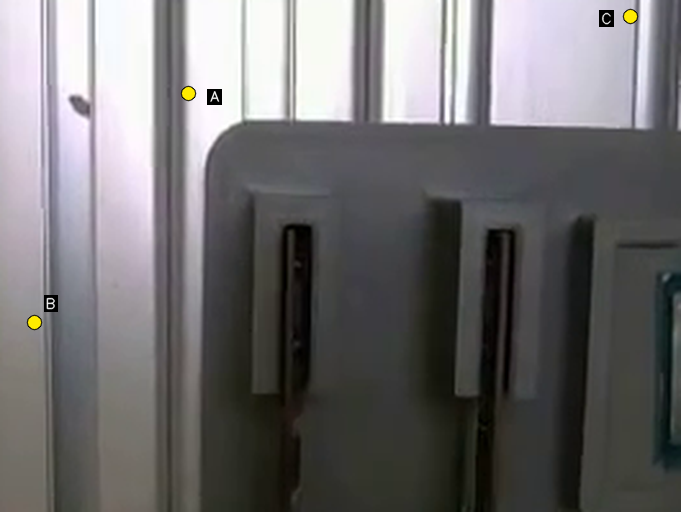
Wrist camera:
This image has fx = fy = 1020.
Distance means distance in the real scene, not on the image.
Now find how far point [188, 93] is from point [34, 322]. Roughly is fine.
6 centimeters
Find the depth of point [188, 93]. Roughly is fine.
20 centimeters
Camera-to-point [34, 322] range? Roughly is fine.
20 centimeters
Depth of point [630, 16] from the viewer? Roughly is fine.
21 centimeters
